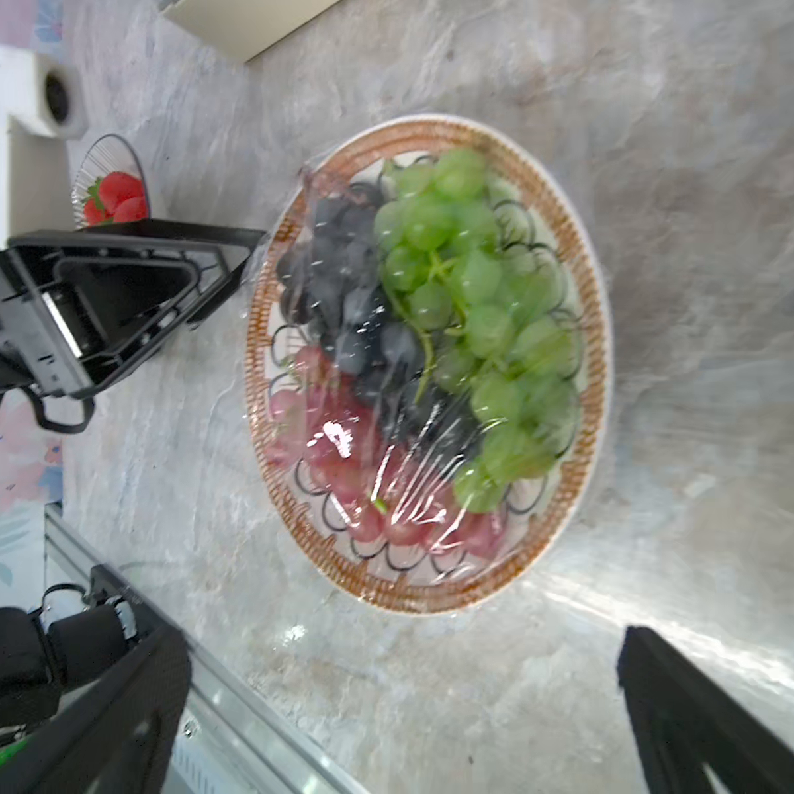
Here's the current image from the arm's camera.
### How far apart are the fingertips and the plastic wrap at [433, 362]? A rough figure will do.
Estimated at 4 inches.

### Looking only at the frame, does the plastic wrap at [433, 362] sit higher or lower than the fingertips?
The plastic wrap at [433, 362] is higher in the frame.

